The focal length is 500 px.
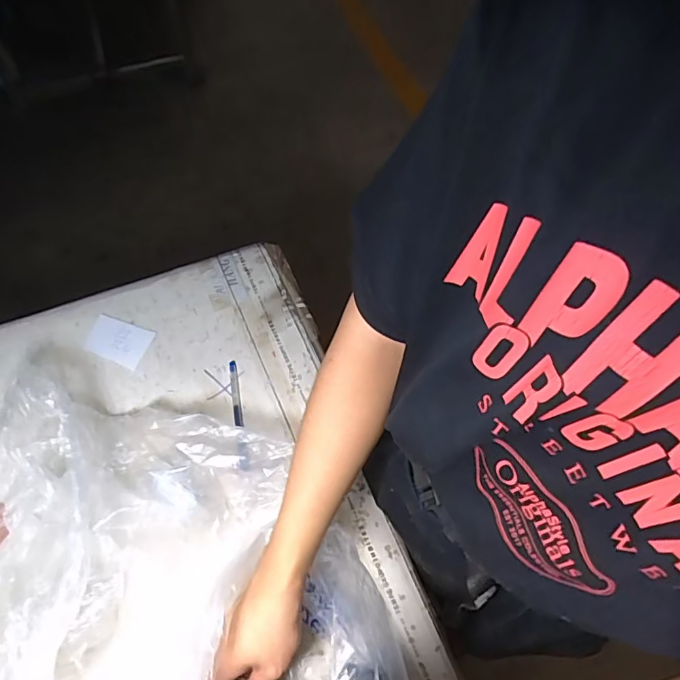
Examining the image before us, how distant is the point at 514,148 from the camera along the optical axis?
9.24 inches

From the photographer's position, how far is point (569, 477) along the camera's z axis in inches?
10.79

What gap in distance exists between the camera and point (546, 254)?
0.753ft

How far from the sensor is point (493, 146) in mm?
245

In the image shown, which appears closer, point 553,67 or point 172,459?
point 553,67

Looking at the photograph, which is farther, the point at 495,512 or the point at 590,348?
the point at 495,512

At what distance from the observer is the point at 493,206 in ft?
0.853

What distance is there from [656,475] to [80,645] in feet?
1.569

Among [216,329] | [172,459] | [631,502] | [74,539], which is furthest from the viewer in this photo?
[216,329]

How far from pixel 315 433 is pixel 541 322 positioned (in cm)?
22.4

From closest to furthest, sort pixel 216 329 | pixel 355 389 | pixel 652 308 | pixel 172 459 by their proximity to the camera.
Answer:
pixel 652 308
pixel 355 389
pixel 172 459
pixel 216 329

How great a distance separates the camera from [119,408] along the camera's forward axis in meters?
0.624

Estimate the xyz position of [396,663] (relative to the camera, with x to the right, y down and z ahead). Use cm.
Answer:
(4.4, 25.1, 38.5)

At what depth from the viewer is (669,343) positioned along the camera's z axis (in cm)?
19.8

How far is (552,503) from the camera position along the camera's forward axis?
291 millimetres

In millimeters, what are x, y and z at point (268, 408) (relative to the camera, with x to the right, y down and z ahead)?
(-89, 85, 615)

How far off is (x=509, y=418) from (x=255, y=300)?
477 mm

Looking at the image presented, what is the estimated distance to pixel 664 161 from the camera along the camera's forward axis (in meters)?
0.189

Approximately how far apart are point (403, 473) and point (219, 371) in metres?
0.303

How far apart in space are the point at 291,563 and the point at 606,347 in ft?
1.065

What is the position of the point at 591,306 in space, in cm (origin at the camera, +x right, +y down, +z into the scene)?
(11.2, -1.5, 22.1)

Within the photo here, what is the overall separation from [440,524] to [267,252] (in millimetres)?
453

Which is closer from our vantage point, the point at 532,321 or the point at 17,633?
the point at 532,321
